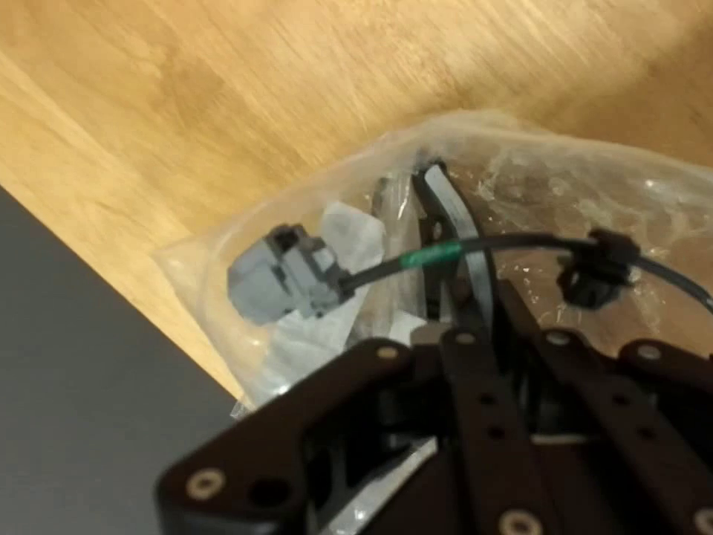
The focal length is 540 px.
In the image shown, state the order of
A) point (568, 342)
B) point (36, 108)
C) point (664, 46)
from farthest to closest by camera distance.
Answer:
point (36, 108), point (664, 46), point (568, 342)

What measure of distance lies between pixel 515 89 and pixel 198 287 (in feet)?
0.63

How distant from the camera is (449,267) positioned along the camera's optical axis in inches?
6.77

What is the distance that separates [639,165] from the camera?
204 mm

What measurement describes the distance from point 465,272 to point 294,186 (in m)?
0.12

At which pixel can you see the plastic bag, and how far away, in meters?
(549, 174), 0.218 meters

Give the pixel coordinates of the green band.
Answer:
[430,254]

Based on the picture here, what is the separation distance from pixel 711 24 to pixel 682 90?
0.02 meters

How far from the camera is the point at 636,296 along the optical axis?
22.9 cm

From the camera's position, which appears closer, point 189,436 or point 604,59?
point 604,59

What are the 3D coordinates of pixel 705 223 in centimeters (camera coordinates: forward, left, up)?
(20.9, -13.8, 1.8)

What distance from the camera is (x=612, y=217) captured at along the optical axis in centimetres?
21.7

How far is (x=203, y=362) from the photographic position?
0.33 meters

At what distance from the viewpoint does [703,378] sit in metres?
0.11

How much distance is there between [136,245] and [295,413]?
241mm

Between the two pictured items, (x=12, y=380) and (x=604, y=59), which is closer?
(x=604, y=59)

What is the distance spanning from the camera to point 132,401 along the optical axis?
1.192ft

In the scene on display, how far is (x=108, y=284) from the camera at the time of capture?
0.33m

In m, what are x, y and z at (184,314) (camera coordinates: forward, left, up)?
(0.318, 0.098, -0.027)
